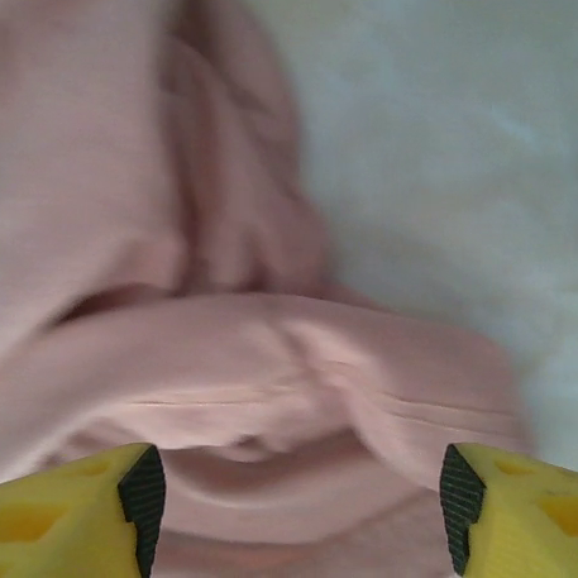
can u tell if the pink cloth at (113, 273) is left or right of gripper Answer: Left
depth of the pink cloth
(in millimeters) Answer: 176 millimetres
